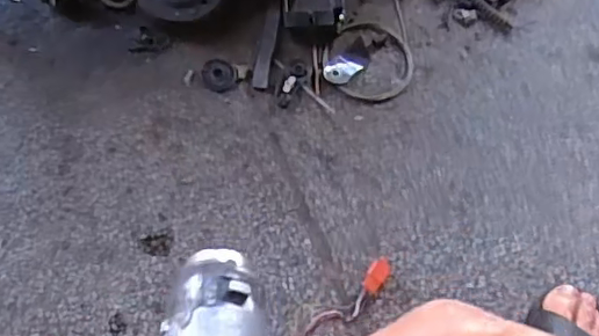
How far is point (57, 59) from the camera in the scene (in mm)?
701

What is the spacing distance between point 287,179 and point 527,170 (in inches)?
10.20

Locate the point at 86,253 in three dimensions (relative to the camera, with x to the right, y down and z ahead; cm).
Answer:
(-21.2, 8.6, 62.9)

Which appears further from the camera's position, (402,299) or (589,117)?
(589,117)

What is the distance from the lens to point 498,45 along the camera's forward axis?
795mm

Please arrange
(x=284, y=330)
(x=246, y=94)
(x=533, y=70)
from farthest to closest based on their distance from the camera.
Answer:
(x=533, y=70), (x=246, y=94), (x=284, y=330)

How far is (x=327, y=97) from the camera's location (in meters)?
0.734

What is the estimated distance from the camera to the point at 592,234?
726mm

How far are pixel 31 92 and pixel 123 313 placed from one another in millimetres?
267

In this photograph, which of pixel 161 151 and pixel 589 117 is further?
pixel 589 117

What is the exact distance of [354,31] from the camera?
76.6 cm

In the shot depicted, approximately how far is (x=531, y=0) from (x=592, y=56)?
3.74 inches

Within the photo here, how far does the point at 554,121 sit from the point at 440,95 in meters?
0.125

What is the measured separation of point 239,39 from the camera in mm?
738

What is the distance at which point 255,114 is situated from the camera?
71.3cm

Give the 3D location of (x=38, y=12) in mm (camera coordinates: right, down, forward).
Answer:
(-309, -185, 722)

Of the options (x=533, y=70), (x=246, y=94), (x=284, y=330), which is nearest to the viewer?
(x=284, y=330)

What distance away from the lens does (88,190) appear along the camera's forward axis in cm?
65.4

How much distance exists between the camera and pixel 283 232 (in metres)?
0.672

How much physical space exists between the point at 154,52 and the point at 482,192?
0.388 metres

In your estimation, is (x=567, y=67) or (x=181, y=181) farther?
(x=567, y=67)

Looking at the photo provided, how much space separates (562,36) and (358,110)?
0.272 m

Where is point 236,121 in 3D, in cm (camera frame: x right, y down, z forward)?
(-7.0, -5.2, 70.6)
